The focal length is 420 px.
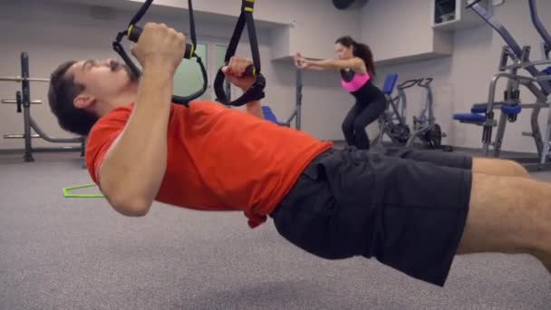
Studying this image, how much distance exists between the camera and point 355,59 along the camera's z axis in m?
3.59

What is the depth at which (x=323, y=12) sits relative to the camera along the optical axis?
729 centimetres

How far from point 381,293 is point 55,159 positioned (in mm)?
5033

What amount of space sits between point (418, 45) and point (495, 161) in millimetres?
5859

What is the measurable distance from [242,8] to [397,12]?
21.5 ft

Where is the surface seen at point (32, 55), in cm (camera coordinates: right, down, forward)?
(-339, -138, 586)

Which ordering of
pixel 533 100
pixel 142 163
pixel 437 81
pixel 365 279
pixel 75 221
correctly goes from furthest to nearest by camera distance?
pixel 437 81
pixel 533 100
pixel 75 221
pixel 365 279
pixel 142 163

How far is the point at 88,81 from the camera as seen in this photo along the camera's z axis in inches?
45.6

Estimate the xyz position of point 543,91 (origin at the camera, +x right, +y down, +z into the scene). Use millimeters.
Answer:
(2555, -610, 4012)

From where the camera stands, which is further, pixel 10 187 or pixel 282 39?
pixel 282 39

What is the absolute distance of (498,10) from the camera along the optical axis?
5.82 meters

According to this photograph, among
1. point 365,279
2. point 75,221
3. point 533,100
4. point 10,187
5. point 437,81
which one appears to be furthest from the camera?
point 437,81

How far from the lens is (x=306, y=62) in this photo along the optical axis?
288 centimetres

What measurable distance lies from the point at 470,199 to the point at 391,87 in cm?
576

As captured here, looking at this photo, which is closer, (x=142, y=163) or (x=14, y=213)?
(x=142, y=163)

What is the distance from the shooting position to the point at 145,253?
1.67 meters

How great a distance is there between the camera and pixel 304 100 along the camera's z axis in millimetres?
7832

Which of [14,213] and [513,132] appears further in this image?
[513,132]

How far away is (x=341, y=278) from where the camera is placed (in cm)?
142

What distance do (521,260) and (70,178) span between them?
3519mm

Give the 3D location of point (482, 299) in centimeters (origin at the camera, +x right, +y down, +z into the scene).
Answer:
(62, 43, 125)

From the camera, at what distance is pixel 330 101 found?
320 inches

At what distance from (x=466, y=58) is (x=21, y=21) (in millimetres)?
6383
